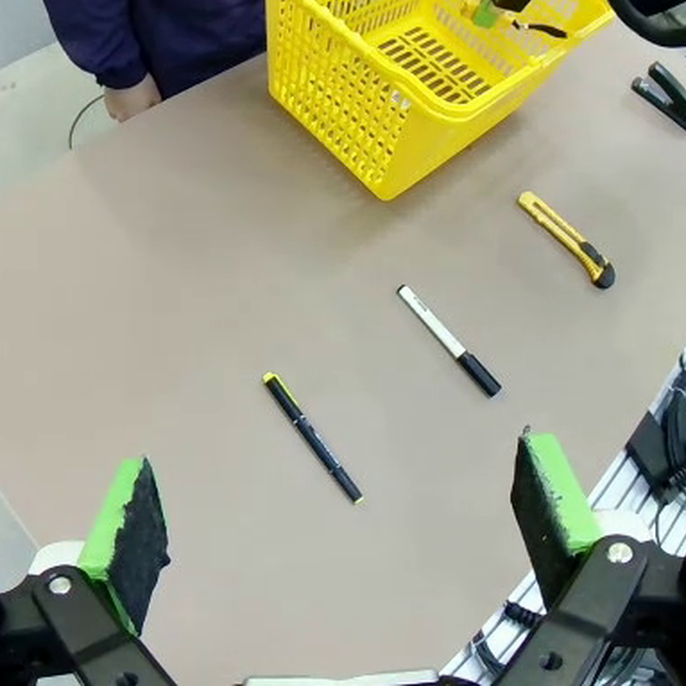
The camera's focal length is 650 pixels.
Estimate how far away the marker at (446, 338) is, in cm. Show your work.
Real span ≈ 13.7 cm
Edge pixels: (400, 287), (496, 393)
Span in pixels = √((496 - 400)² + (393 - 287)²) = 143 px
Distance from the camera = focal length · real span / span in pixels = 650 · 13.7 / 143 = 62.3 cm
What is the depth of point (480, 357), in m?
0.601
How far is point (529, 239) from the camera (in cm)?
68.3
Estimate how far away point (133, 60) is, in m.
0.846
